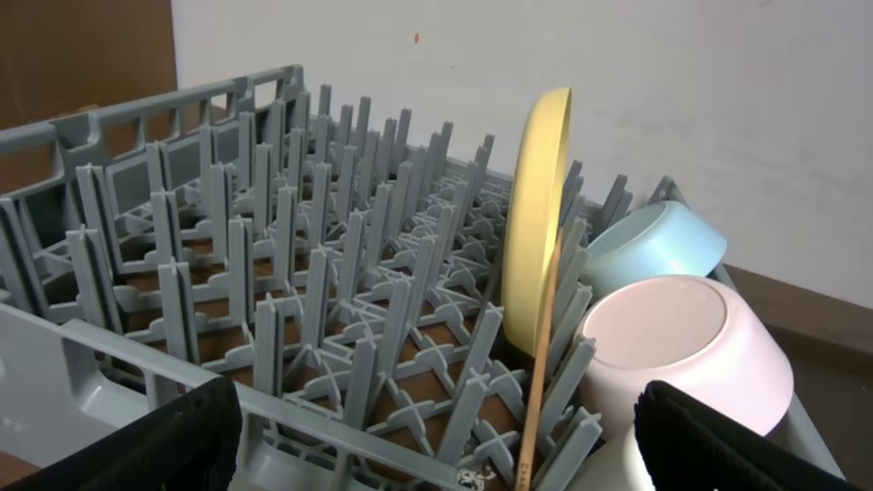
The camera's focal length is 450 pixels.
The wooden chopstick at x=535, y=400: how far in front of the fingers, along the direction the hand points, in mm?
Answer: 119 millimetres
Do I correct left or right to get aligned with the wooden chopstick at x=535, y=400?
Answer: Right
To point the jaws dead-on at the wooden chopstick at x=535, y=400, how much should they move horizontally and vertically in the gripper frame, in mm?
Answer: 55 millimetres to the right, then 119 millimetres down
